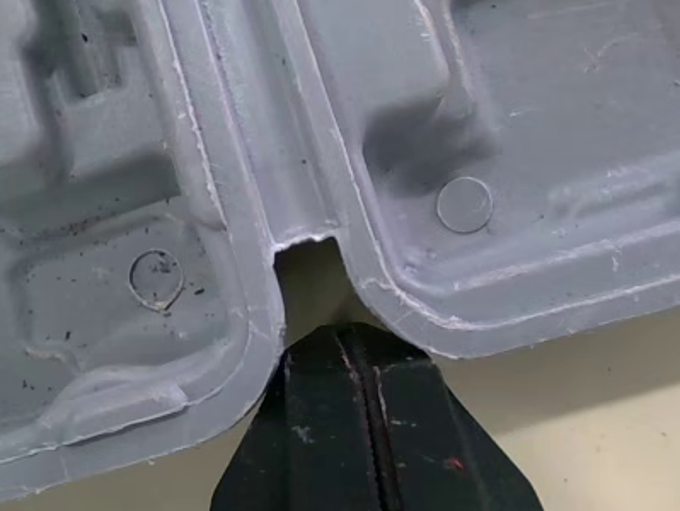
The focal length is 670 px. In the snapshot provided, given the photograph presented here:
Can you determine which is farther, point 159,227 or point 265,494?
point 159,227

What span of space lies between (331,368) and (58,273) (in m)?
0.04

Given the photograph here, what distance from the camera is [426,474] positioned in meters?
0.06

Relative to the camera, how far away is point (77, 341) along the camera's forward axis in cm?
9.1

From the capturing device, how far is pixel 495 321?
8.1 cm

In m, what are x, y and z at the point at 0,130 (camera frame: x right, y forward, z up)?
(-0.046, 0.089, 0.017)

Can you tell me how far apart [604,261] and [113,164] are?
0.07 meters

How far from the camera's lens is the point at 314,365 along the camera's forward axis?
0.08m

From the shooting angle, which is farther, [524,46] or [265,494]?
[524,46]

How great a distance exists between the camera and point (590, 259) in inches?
3.31

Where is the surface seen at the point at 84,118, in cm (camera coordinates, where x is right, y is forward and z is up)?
(-3.6, 9.2, 1.9)

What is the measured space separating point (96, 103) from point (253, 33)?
2.4cm

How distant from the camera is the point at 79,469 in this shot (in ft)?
0.24

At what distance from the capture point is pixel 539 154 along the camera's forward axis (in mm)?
96

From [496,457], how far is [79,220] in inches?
2.60

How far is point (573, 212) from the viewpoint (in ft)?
0.31

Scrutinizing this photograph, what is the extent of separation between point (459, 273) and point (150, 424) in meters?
0.04

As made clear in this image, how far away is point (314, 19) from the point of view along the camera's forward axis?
0.299ft

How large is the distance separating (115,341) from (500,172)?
5.9 centimetres

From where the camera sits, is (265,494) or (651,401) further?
(651,401)

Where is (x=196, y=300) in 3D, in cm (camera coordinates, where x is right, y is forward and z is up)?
(-2.1, 9.4, -0.6)
